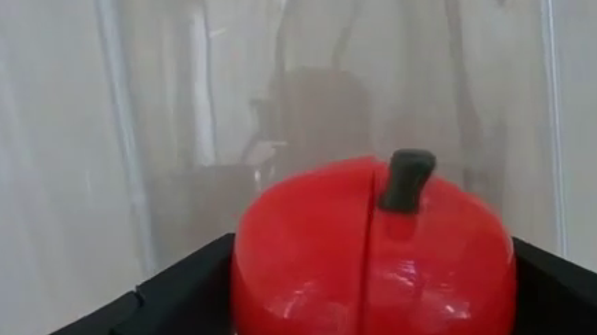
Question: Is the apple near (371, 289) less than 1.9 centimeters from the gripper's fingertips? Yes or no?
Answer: no

